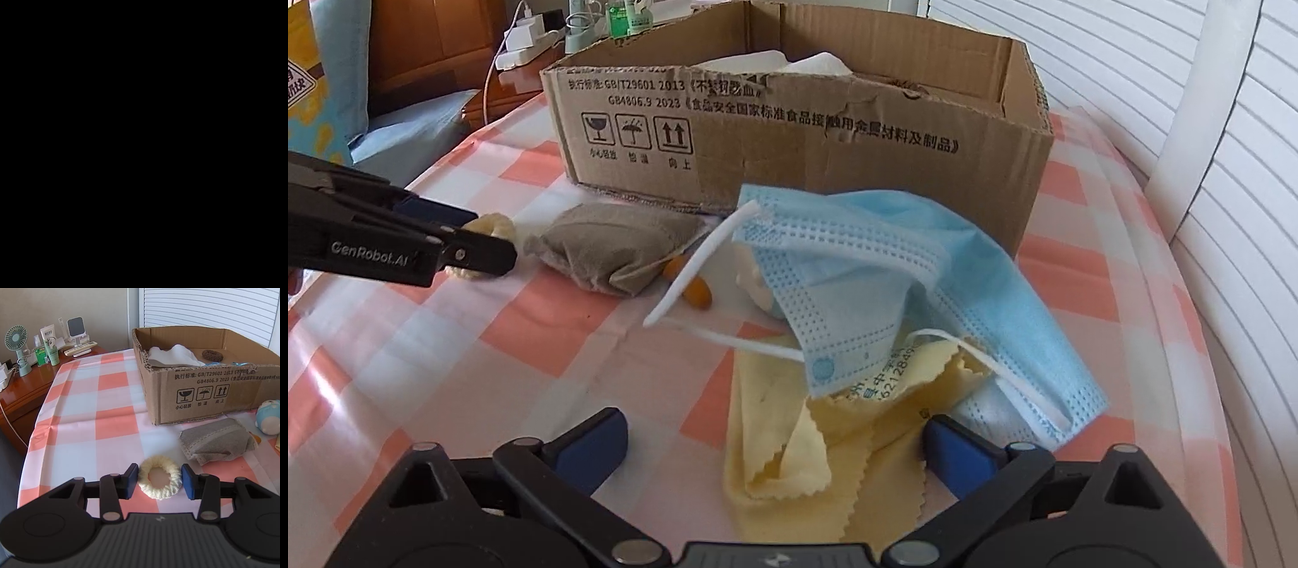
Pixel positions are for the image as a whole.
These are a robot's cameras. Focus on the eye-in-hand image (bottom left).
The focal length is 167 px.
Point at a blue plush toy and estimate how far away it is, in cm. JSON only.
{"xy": [271, 419], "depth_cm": 18.0}
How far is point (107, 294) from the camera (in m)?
0.644
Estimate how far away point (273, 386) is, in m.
0.205
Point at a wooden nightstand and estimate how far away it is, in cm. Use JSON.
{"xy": [28, 390], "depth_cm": 38.7}
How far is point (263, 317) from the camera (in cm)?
36.2
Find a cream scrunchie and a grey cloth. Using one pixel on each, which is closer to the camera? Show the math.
Cream scrunchie: pixel (160, 480), depth ≈ 14.2 cm
Grey cloth: pixel (218, 443), depth ≈ 16.7 cm
Comparison: 14.2 < 16.7
Closer to the camera: cream scrunchie
